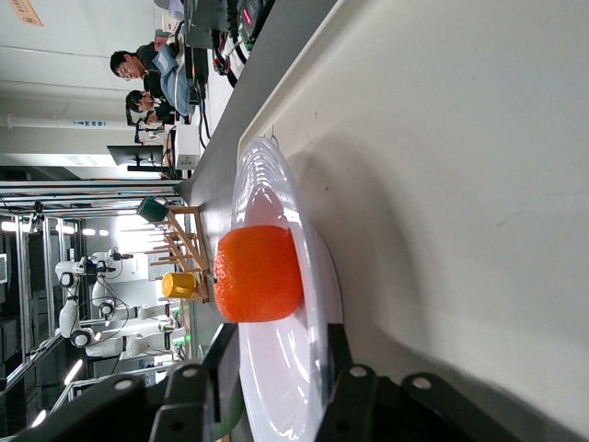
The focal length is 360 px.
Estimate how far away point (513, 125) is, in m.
0.100
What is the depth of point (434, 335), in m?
0.133
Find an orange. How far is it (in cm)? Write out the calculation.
Position in the image: (259, 287)
Opposite edges: (256, 225), (259, 320)
Apparent size = sqrt((259 - 256)**2 + (320 - 225)**2) = 95 px
Real size ~ 6.1 cm
Depth = focal length * real size / apparent size = 360 * 6.1 / 95 = 23.1 cm
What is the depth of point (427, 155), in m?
0.133
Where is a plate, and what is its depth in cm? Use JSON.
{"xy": [285, 361], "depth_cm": 26.7}
